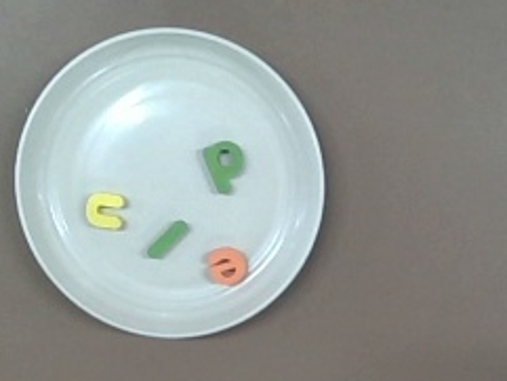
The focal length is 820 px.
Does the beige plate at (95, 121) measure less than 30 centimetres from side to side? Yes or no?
yes

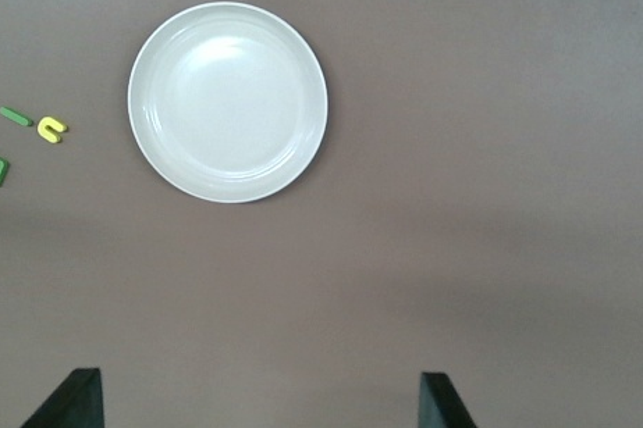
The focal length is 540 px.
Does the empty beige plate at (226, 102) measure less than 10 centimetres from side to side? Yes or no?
no

